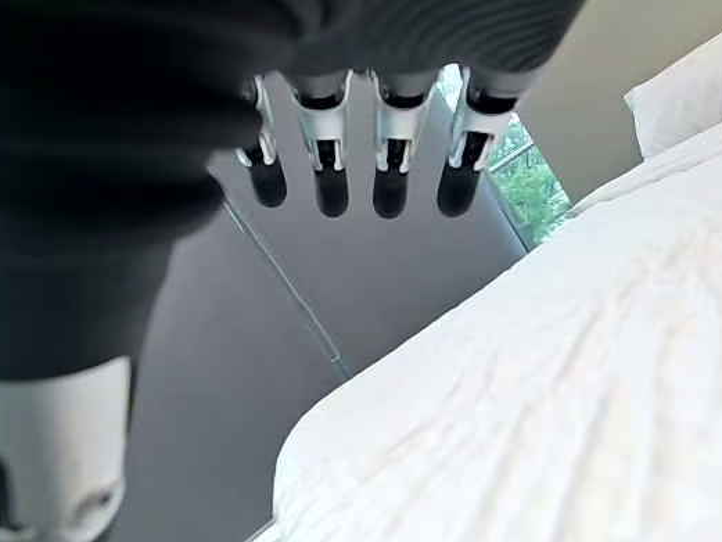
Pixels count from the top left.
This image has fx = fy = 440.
Comparing the spot at pixel (254, 155) with the spot at pixel (430, 469), the nearer to the camera is the spot at pixel (254, 155).
From the look of it, the spot at pixel (561, 352) is 62.5 cm from the camera.
Between the spot at pixel (595, 247) and the spot at pixel (485, 295), the distance is 25.8 cm.
The straight-line distance between the spot at pixel (561, 352) and the spot at pixel (254, 155) is 59.1 cm.
The spot at pixel (595, 247) appears at a camera distance of 93.5 cm.
